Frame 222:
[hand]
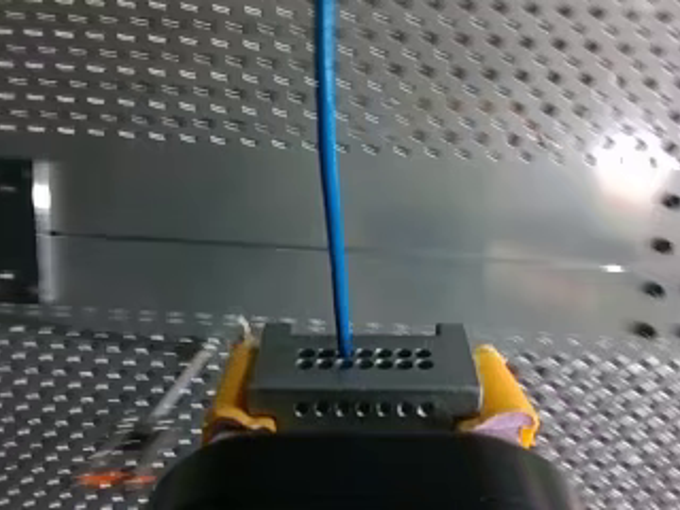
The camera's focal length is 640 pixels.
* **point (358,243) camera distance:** 43 centimetres
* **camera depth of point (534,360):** 44 centimetres
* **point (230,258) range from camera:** 44 centimetres
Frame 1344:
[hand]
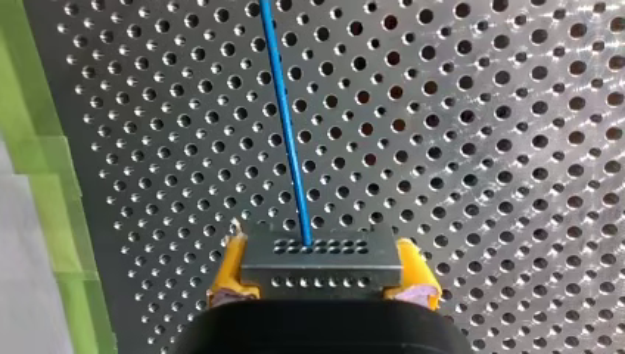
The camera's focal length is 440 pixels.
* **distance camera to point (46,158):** 33 centimetres
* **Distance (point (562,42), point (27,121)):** 35 centimetres
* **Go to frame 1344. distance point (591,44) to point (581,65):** 1 centimetre
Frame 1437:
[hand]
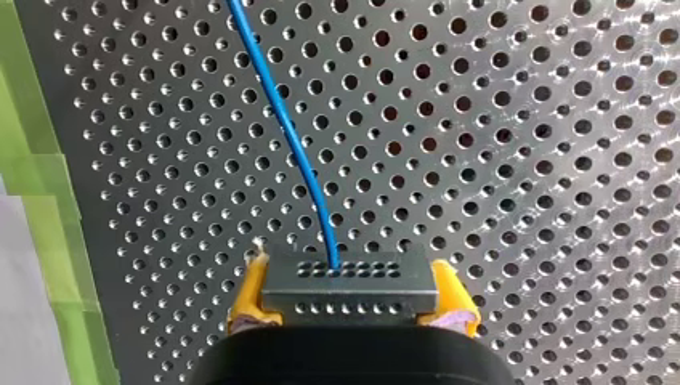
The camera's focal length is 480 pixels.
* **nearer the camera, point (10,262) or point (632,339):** point (632,339)
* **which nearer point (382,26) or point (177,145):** point (382,26)
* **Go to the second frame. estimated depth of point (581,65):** 25 centimetres
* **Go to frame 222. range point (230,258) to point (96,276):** 9 centimetres
